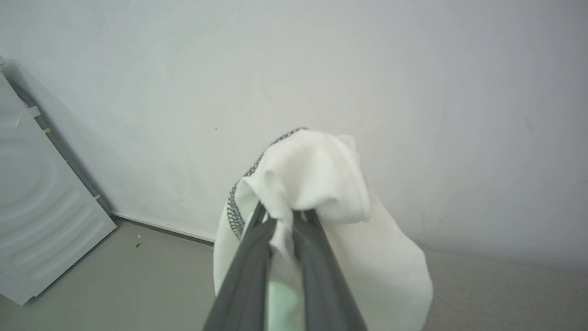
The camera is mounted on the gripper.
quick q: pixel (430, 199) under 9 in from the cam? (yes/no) no
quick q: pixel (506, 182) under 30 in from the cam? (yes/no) yes
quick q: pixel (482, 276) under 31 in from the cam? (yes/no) yes
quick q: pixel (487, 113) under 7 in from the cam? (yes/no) no
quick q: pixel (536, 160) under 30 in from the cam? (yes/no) yes
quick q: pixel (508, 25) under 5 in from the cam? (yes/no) no
